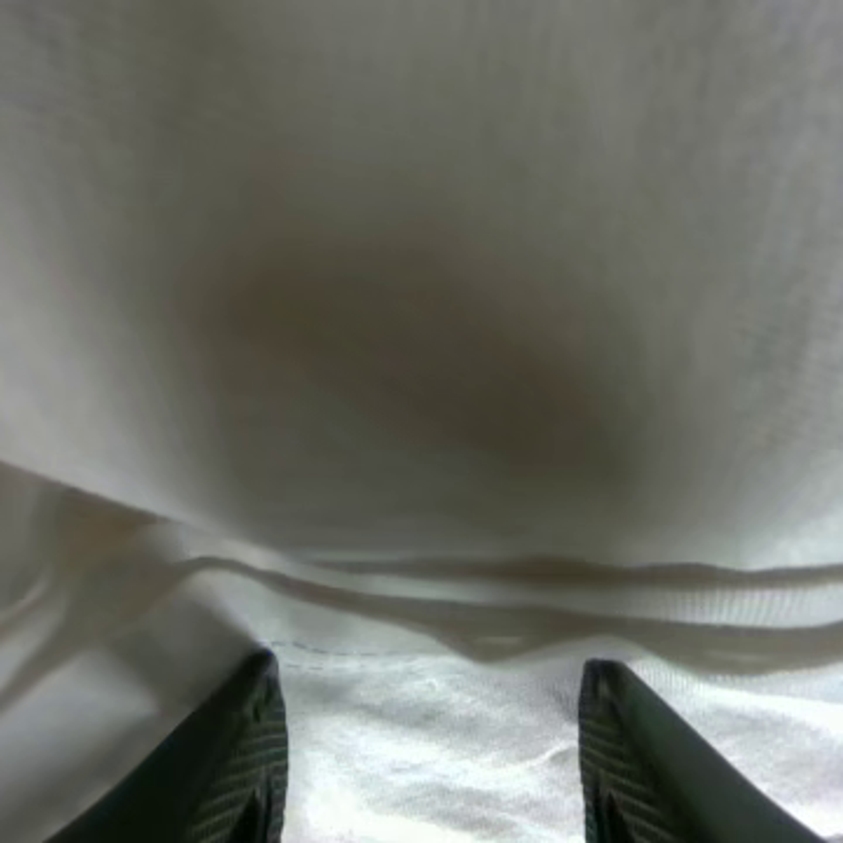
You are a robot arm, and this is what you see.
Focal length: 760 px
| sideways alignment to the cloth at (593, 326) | 1.7 centimetres right |
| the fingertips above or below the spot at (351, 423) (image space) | Below |
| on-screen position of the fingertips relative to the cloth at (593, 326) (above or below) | Below |
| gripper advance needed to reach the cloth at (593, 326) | 0.6 centimetres |
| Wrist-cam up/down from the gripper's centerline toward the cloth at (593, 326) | Up |
